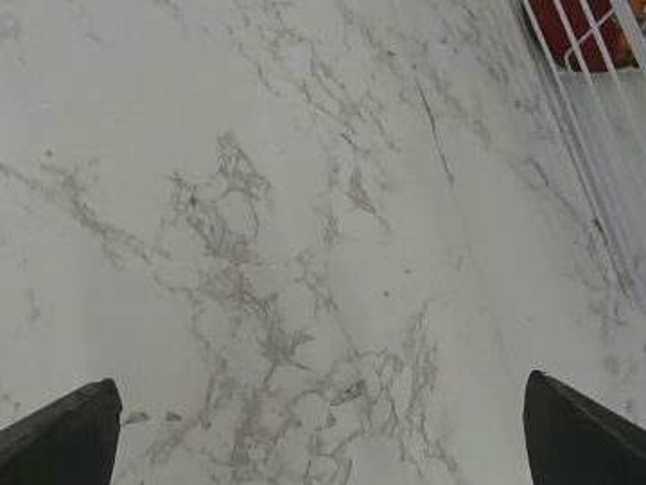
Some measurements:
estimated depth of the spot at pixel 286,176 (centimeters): 47.0
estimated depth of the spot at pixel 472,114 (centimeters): 53.6
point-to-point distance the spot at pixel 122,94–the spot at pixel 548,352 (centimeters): 32.9
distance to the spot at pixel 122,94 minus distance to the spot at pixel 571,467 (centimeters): 34.5
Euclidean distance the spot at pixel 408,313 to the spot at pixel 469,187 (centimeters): 11.2
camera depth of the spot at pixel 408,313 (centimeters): 45.4
